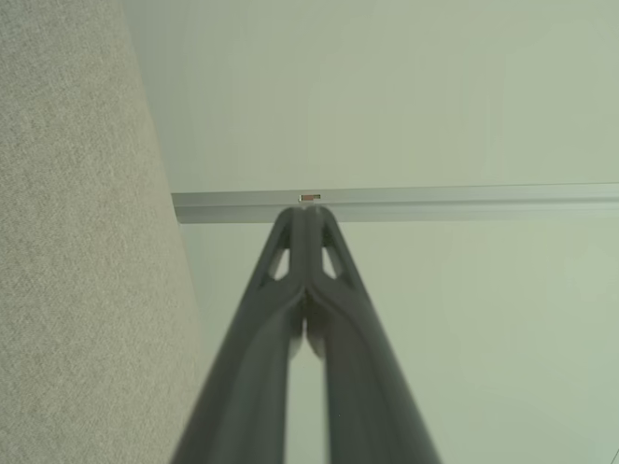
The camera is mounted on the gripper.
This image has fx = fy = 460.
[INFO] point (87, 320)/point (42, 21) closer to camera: point (42, 21)
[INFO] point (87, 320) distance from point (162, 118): 49.3 centimetres
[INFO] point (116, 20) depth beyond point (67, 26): 6.8 centimetres
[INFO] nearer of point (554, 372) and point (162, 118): point (162, 118)
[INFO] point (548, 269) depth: 81.8 centimetres
